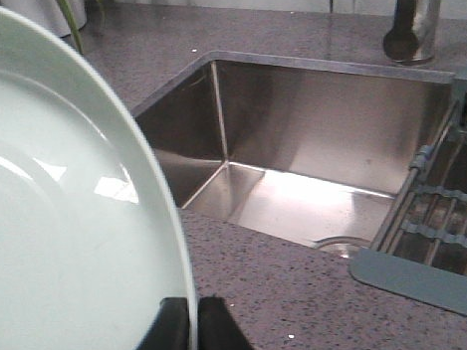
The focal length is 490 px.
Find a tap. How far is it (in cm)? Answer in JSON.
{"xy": [408, 44], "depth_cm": 63.0}
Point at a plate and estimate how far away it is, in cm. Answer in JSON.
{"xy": [32, 251], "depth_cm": 15.3}
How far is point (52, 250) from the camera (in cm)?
15.2
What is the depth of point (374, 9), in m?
0.797
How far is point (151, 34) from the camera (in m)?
0.947
